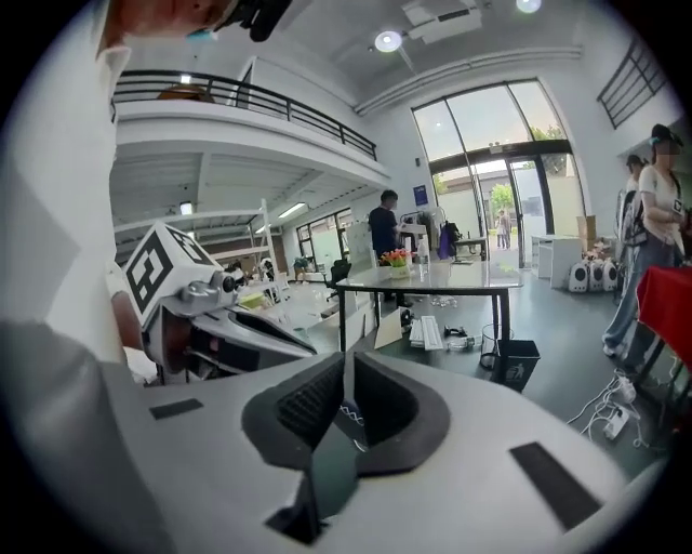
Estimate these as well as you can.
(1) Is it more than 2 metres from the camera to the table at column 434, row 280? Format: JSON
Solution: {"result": false}
